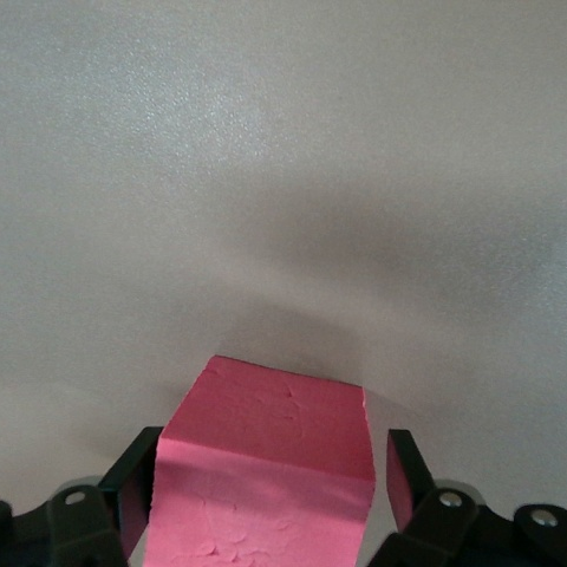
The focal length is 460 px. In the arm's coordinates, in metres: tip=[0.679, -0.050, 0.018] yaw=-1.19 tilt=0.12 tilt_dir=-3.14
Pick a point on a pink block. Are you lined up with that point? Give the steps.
Pink block: pixel (266, 471)
Going straight down, the gripper lands at: (276, 461)
Error right in the image ≈ 0.002 m
Error up in the image ≈ 0.019 m, ignoring height (the point only appears below the landing spot because of the viewpoint)
Image right, in the arm's axes = (cos(yaw), sin(yaw)) = (cos(-1.19), sin(-1.19)) = (0.372, -0.928)
Image up, in the arm's axes = (-sin(yaw), cos(yaw)) = (0.928, 0.372)
Move = error right * image right + error up * image up = 0.002 * (0.372, -0.928) + 0.019 * (0.928, 0.372) = (0.018, 0.005) m
Goal = tip + move = (0.679, -0.050) + (0.018, 0.005) = (0.697, -0.045) m
Distance to move = sqrt(0.018^2 + 0.005^2) = 0.019 m
Lined up (within 0.02 m)? 0.019 < 0.02, so yes
